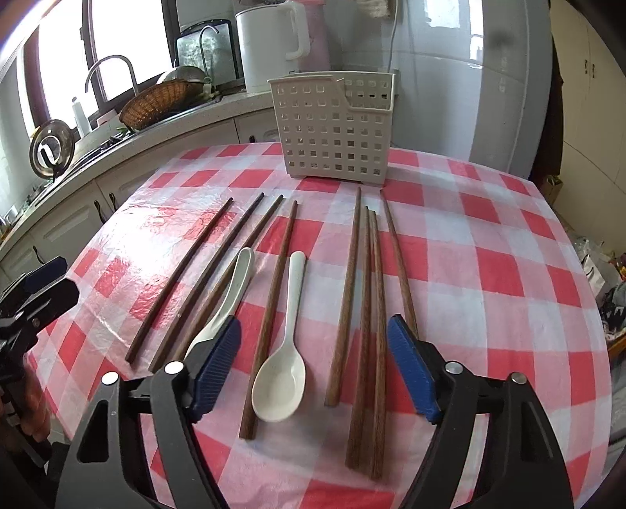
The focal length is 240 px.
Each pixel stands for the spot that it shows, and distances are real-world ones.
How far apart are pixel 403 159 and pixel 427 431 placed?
377mm

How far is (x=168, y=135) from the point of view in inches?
17.85

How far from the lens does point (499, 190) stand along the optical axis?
294 millimetres

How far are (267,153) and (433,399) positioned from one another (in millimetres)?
444

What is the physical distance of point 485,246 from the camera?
21.8cm

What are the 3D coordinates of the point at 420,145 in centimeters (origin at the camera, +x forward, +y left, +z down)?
(55.5, -28.6, -30.7)

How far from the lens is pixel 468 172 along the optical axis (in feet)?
1.090

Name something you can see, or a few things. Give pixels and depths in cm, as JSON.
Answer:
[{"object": "perforated utensil caddy", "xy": [333, 133], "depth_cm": 26.6}, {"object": "checked tablecloth", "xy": [489, 255], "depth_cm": 21.0}, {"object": "white ceramic spoon", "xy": [280, 385], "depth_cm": 14.3}]

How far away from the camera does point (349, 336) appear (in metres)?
0.172

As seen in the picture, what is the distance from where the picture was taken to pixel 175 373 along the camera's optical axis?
2.53 inches

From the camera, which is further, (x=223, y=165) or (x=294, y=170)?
(x=223, y=165)

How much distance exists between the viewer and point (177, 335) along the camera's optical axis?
0.180 m

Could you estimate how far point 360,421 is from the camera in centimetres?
12.8

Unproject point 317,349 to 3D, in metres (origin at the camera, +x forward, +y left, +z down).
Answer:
(0.167, -0.003, 0.066)

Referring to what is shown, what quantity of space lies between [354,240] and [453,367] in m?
0.177

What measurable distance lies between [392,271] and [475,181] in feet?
0.832

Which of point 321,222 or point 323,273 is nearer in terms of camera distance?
point 323,273

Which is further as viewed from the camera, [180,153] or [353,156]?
[180,153]
